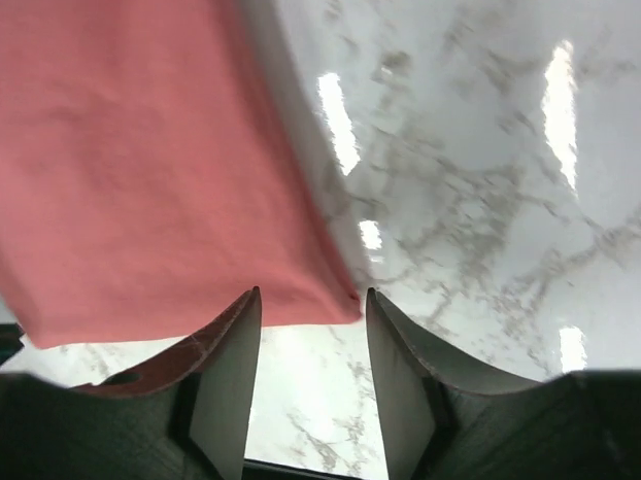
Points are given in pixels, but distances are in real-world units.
<question>What is the direct line distance between the spot at (272,345) and the spot at (491,273)? A rough figure will do. Say it as you would aloud.</question>
<answer>one hundred twenty-one millimetres</answer>
<question>Please tell me the depth of the spot at (345,375) as seen from the camera. A rough figure will do. Say it as you would aloud.</question>
<answer>two hundred ten millimetres</answer>
<question>What is the depth value of the spot at (541,347)? A rough figure will do. Say it as you would aloud.</question>
<answer>one hundred sixty-two millimetres</answer>
<question>How far would I have to move to get from the spot at (345,375) to the spot at (183,10) in a straight line? A rough figure will do. Say it as you would aloud.</question>
<answer>one hundred seventy-seven millimetres</answer>
